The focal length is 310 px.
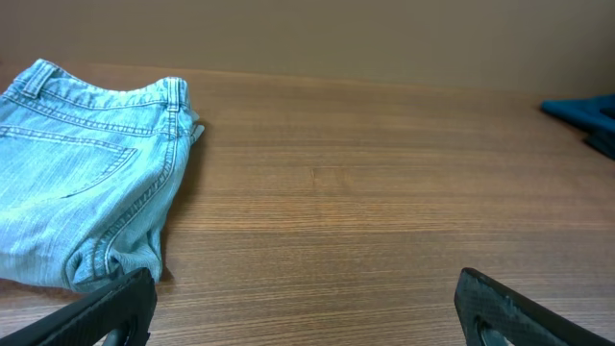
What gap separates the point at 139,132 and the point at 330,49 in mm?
374

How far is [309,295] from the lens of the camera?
25.8 cm

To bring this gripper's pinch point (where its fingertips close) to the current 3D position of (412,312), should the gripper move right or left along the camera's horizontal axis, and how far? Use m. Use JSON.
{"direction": "right", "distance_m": 0.088}

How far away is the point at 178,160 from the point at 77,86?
17.6 centimetres

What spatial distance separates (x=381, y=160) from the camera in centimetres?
42.2

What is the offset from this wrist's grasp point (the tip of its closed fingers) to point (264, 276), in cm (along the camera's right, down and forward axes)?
(-3.6, 5.4, 17.1)

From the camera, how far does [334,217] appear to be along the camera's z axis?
0.33 meters

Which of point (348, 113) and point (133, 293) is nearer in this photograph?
point (133, 293)

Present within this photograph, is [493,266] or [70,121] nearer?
[493,266]

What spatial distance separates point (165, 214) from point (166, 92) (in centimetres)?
16.3

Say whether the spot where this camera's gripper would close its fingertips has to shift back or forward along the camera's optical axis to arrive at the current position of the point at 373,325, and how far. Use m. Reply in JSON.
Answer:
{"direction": "forward", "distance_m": 0.150}

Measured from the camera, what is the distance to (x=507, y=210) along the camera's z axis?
0.37 metres

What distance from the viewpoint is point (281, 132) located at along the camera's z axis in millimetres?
445

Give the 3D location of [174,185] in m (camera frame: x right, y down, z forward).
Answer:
(-0.128, 0.012, 0.297)

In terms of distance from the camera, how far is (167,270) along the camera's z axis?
26.0cm

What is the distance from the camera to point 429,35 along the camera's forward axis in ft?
1.90

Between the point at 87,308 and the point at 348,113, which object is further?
the point at 348,113

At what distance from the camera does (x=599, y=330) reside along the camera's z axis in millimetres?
265

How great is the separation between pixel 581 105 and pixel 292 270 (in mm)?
700

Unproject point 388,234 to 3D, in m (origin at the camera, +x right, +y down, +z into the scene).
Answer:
(0.082, 0.063, 0.319)

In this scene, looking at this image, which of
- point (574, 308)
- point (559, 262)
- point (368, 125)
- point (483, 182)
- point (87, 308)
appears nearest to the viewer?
point (87, 308)

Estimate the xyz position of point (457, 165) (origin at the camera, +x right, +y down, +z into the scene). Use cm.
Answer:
(20.9, -1.1, 43.3)

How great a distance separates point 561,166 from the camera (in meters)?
0.47

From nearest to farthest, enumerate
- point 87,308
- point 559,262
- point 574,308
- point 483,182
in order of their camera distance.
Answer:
point 87,308 < point 574,308 < point 559,262 < point 483,182

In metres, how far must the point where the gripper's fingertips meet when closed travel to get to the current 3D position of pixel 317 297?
0.18

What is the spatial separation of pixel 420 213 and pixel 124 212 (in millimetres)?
291

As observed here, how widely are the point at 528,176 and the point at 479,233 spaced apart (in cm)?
16.8
